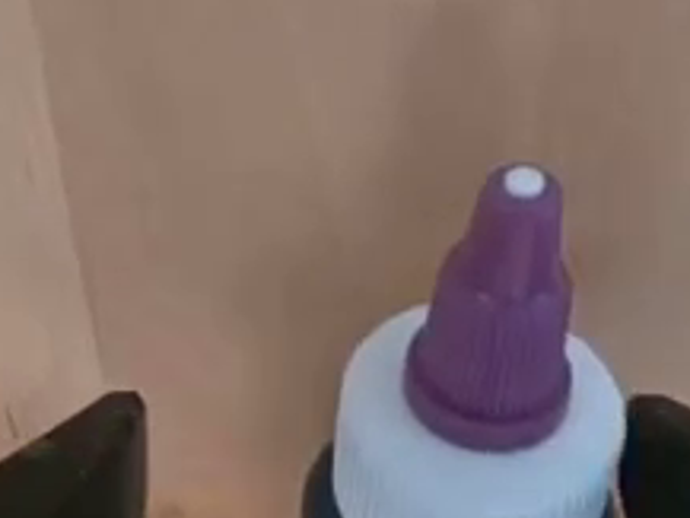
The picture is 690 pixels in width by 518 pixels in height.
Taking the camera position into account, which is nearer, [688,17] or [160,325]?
[688,17]

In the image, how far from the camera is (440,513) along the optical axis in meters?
0.088

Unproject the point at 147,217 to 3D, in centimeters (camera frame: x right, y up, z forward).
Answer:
(-2.0, 0.4, 10.1)

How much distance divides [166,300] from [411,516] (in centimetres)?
3.6

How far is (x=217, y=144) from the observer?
9.6cm

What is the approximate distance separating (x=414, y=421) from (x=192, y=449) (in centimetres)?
4.3

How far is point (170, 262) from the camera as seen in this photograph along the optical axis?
0.105m

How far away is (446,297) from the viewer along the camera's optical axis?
0.084 meters

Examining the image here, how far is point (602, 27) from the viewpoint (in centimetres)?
9.0

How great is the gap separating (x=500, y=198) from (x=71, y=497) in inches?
1.62

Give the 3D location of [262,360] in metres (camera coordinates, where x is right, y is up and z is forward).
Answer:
(-0.009, -0.012, 0.115)

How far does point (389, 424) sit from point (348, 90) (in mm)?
30

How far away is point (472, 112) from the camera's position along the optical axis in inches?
3.74

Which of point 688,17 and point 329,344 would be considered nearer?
point 688,17

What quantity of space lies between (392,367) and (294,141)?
0.90 inches

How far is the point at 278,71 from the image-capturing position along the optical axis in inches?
3.59

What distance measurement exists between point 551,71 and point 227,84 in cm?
2.9

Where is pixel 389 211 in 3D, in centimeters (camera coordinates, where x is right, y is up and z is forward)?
(0.4, 0.5, 10.2)

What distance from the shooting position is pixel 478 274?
80 millimetres

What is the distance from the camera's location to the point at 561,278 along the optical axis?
0.269 ft
